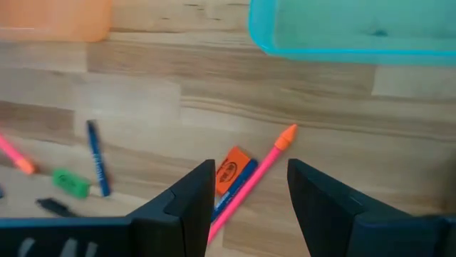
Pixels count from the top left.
What would it take, sideways and vertically, for the arm to point at the red-orange eraser near column 228, row 170? (Unit: cm)
Just 1.5 cm to the left and 5.7 cm down.
how far ahead of the gripper tips is the salmon-pink stick near column 251, row 181 along its axis
(Unit: cm)
8.8 cm along the approach axis.
Can you confirm the jaws are lined up with the salmon-pink stick near column 251, row 181 to within 3 cm? Answer yes or no.
No.
